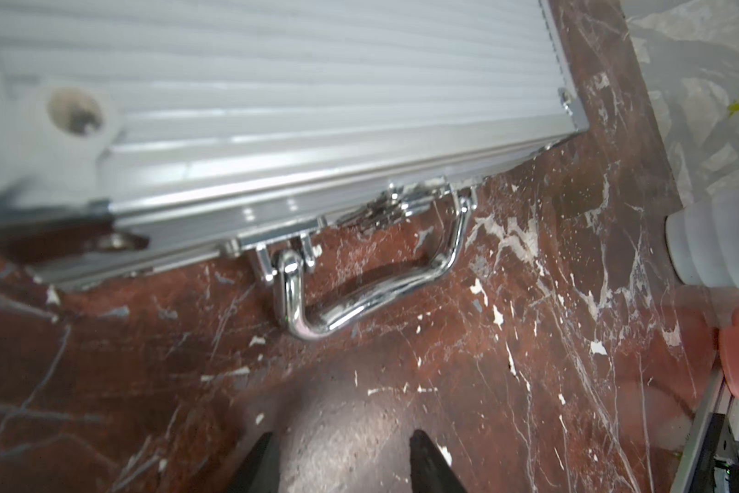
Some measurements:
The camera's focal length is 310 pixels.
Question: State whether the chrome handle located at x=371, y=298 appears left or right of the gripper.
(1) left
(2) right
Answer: 2

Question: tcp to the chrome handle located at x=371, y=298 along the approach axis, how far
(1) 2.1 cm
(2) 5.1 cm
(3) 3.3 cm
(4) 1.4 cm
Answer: 2

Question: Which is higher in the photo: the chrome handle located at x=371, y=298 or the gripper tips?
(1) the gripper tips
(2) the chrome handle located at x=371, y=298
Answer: 2

